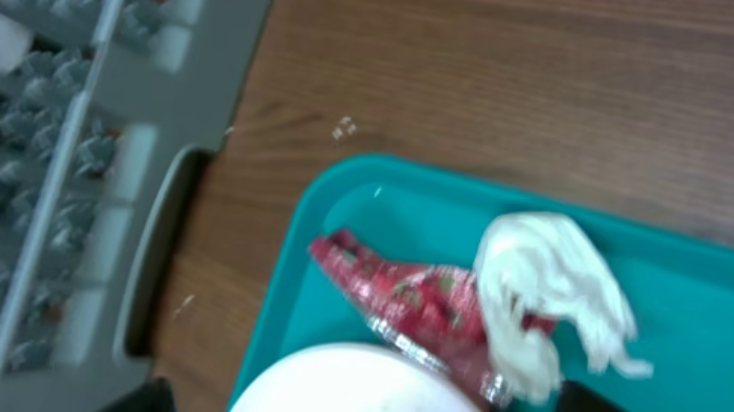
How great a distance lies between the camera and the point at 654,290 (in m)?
0.231

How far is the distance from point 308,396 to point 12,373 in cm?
16.2

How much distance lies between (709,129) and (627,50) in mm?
57

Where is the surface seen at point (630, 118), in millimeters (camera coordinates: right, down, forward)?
(135, -45, 253)

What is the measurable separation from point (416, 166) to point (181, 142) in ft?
0.517

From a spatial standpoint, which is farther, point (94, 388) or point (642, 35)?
point (94, 388)

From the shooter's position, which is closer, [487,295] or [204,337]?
[487,295]

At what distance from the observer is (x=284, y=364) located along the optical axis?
0.275 metres

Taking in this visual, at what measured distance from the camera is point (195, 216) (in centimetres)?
35.2

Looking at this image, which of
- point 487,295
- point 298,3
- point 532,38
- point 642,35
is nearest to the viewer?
point 487,295

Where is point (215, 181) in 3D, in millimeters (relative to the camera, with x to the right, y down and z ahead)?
(-109, -17, 351)

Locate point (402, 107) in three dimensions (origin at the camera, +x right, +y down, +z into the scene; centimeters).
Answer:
(2.2, -6.0, 30.4)

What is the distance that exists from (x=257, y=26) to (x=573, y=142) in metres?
0.230

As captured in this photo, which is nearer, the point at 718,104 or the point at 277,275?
the point at 718,104

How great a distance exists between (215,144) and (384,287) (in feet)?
0.559

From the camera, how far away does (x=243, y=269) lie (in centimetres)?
32.8

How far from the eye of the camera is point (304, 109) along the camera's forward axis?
1.089ft

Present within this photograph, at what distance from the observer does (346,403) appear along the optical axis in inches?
10.56

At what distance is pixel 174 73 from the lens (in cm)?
30.7

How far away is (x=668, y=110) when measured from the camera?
0.809ft

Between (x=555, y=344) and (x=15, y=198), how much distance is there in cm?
41.5

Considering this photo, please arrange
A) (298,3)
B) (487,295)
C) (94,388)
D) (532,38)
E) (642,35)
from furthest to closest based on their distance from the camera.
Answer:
(298,3) → (94,388) → (532,38) → (642,35) → (487,295)

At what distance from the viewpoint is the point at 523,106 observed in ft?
0.903
